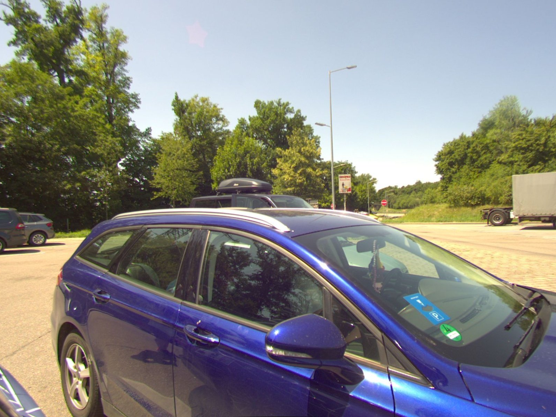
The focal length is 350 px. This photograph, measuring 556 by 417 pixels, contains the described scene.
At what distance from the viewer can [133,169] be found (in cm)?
3742

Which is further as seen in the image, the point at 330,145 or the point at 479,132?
the point at 479,132

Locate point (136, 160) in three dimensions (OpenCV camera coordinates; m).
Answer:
(-15.43, -5.06, 37.87)

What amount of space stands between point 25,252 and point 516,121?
1927 inches

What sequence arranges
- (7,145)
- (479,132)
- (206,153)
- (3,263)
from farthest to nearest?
(479,132), (206,153), (7,145), (3,263)

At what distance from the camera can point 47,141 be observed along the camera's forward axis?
82.8ft

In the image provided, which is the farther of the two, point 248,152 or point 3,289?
point 248,152

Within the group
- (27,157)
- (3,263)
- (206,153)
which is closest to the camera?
(3,263)

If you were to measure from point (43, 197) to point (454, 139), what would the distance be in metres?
49.7

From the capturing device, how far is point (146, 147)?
39.6 meters

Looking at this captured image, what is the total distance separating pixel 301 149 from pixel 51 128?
60.6 feet

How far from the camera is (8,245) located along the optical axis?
13.0 meters

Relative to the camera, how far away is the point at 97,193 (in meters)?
28.7

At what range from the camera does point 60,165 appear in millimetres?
27307

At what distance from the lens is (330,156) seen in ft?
89.2

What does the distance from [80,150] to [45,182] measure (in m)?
3.65

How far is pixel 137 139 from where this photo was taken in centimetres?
4368

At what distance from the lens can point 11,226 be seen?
13104 millimetres

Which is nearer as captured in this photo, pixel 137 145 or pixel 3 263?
pixel 3 263

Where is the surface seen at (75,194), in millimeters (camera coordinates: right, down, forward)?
(-16280, -1110, 27955)

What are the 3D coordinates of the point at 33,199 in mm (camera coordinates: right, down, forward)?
(-18134, -605, 25794)

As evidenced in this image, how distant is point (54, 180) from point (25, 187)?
1.95m

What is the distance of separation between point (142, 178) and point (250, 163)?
15258mm
